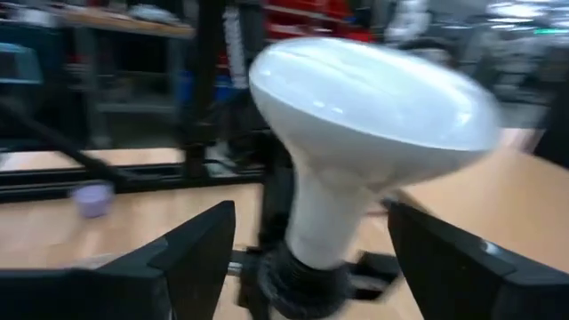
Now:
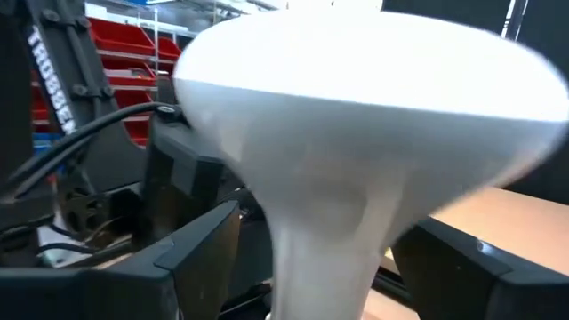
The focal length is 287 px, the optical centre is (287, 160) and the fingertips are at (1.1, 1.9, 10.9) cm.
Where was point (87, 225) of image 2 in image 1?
[238, 151]
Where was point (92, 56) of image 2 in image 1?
[260, 28]
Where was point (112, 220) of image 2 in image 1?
[252, 152]
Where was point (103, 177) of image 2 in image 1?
[253, 119]
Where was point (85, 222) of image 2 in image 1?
[237, 149]
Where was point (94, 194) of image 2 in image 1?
[246, 130]
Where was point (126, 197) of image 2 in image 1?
[262, 138]
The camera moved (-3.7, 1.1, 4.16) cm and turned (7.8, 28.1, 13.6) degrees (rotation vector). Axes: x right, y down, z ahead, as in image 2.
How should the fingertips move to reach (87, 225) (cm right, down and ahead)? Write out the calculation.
Same point in image 1: (238, 151)
Lens distortion: small, but the parallax is too slight for a reliable depth
Estimated depth ≈ 19.7 cm
Right of the camera ≈ -13.9 cm
Down from the camera ≈ 4.5 cm
From the fingertips = (right, down, depth) - fingertips = (-13.9, 4.5, 19.7) - (1.1, 1.9, 10.9) = (-15.0, 2.6, 8.8) cm
Would closing now pinch that exact spot? no
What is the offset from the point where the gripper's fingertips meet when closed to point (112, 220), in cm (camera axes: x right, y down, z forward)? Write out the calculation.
Same point in image 1: (252, 152)
Lens distortion: small, but the parallax is too slight for a reliable depth
Estimated depth ≈ 19.4 cm
Right of the camera ≈ -12.0 cm
Down from the camera ≈ 4.1 cm
From the fingertips = (right, down, depth) - fingertips = (-12.0, 4.1, 19.4) - (1.1, 1.9, 10.9) = (-13.1, 2.2, 8.5) cm
Would closing now pinch that exact spot? no
